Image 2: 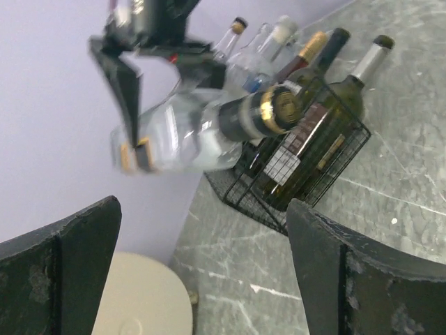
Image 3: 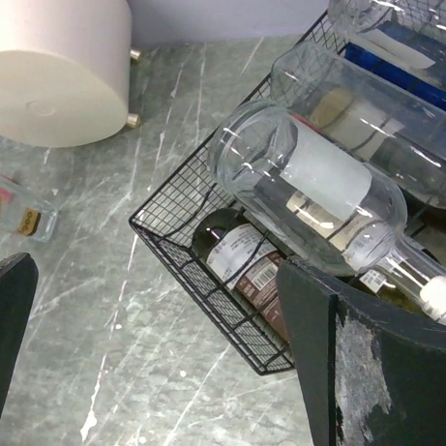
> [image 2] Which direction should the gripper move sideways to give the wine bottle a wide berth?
left
